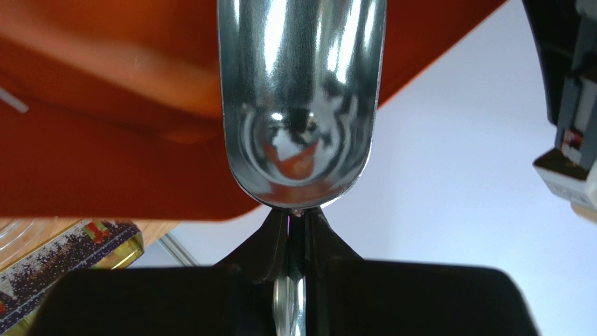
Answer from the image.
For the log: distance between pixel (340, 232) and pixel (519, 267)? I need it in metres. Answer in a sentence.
The actual distance between pixel (340, 232) and pixel (519, 267) is close to 0.341 metres.

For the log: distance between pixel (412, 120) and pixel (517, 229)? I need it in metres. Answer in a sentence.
The actual distance between pixel (412, 120) and pixel (517, 229) is close to 0.272 metres.

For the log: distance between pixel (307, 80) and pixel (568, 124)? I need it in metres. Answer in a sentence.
The actual distance between pixel (307, 80) and pixel (568, 124) is close to 0.107 metres.

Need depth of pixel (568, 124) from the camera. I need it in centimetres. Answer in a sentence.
The range from the camera to pixel (568, 124) is 11.9 centimetres.

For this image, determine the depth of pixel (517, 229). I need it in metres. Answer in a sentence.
Relative to the camera, pixel (517, 229) sits at a depth of 0.533 metres.

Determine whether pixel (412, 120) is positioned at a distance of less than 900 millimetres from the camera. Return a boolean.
true

